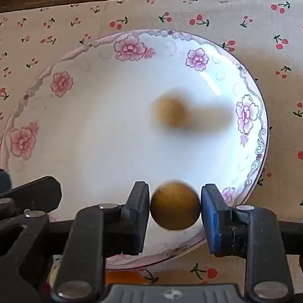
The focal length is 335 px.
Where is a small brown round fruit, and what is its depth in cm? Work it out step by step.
Location: (170, 111)
Opposite edges: (154, 113), (189, 110)
Span in pixels = √((189 - 154)² + (113 - 110)²) = 35 px
Real span ≈ 2.6 cm
Depth = focal length · real span / span in pixels = 335 · 2.6 / 35 = 24.9 cm
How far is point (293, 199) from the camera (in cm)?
20.2
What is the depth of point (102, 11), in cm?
34.4
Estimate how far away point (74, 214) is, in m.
0.209
